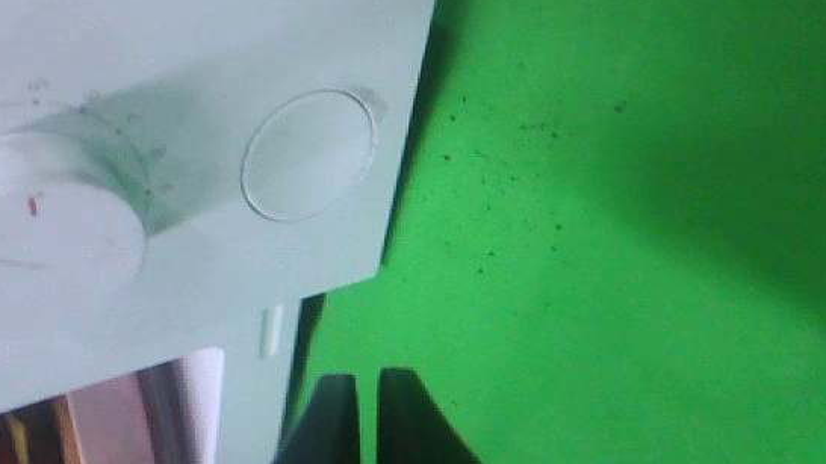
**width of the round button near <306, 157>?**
3.3 cm.

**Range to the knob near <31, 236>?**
12.8 cm.

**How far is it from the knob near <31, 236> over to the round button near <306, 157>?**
6.2 cm.

